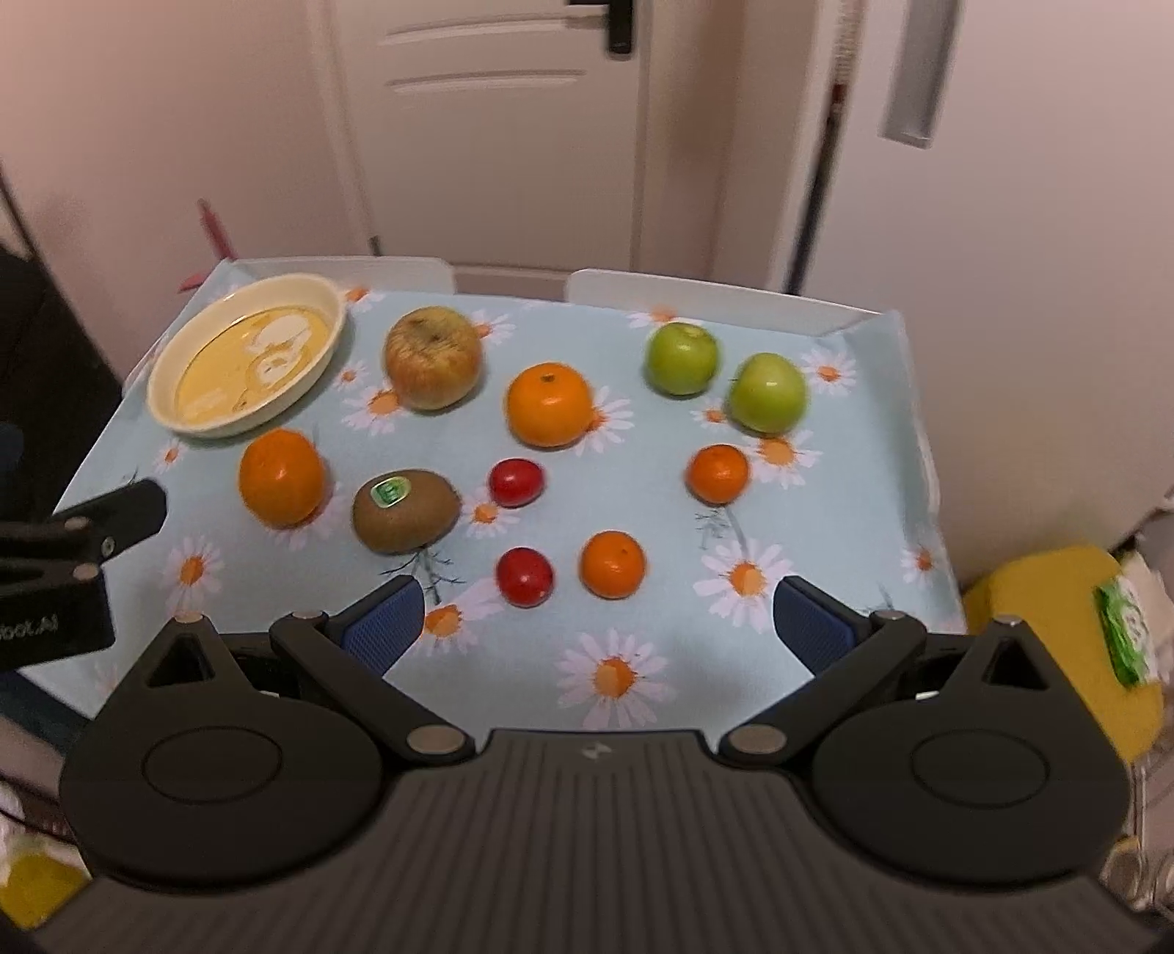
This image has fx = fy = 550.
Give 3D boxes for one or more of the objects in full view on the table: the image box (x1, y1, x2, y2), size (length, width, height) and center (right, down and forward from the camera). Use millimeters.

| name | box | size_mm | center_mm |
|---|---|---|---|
| red cherry tomato | [495, 547, 555, 608] | [30, 28, 24] | [-33, 58, 293] |
| orange fruit | [580, 530, 646, 599] | [34, 30, 29] | [13, 52, 294] |
| brown kiwi | [352, 470, 461, 554] | [61, 40, 38] | [-104, 25, 308] |
| orange fruit | [238, 429, 326, 529] | [55, 49, 48] | [-192, 9, 314] |
| orange fruit | [685, 444, 750, 506] | [36, 27, 31] | [78, 3, 329] |
| red cherry tomato | [488, 458, 545, 508] | [33, 21, 25] | [-42, 7, 329] |
| orange fruit | [505, 363, 594, 448] | [53, 45, 41] | [-25, -42, 354] |
| green apple | [727, 353, 808, 434] | [50, 35, 48] | [122, -51, 356] |
| green apple | [644, 321, 720, 396] | [48, 33, 46] | [66, -78, 377] |

